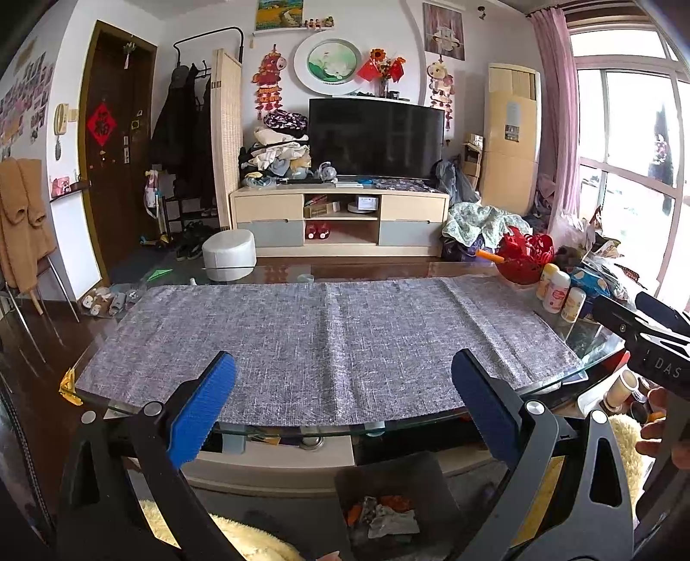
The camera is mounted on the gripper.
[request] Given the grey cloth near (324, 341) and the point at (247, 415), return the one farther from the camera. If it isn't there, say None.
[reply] grey cloth near (324, 341)
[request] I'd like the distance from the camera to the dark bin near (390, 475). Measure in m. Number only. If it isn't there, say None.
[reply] 0.37
